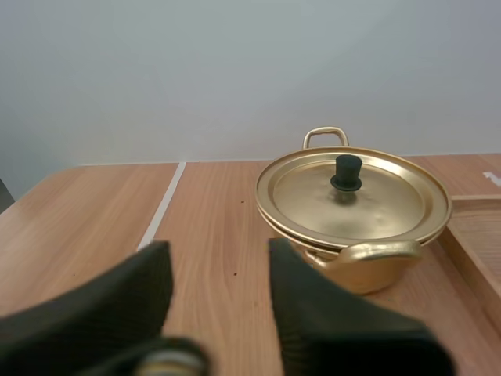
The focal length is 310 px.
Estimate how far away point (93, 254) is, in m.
0.334
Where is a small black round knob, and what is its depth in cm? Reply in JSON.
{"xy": [347, 180], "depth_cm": 27.4}
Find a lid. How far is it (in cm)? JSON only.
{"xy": [343, 196], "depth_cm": 27.0}
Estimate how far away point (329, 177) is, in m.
0.298
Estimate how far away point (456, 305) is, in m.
0.256
